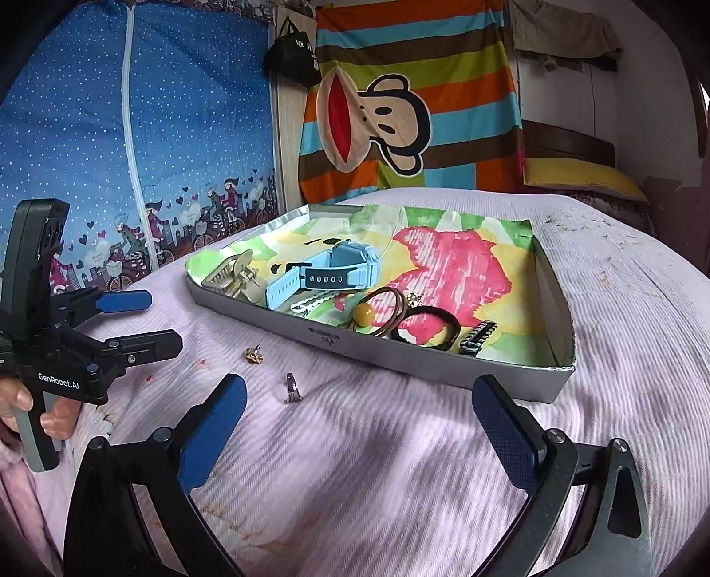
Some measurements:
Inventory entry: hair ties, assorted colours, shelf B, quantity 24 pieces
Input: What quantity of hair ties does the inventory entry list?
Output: 24 pieces
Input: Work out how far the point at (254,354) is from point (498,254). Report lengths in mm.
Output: ~280 millimeters
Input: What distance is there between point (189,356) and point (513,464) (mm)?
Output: ~218 millimeters
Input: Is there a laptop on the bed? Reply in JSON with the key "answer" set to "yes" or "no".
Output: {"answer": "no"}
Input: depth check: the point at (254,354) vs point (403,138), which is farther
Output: point (403,138)
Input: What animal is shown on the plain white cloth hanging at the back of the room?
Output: A monkey, but the cloth is striped and multicoloured.
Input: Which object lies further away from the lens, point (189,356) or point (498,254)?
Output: point (498,254)
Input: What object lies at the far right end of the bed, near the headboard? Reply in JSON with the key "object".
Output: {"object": "pillow"}
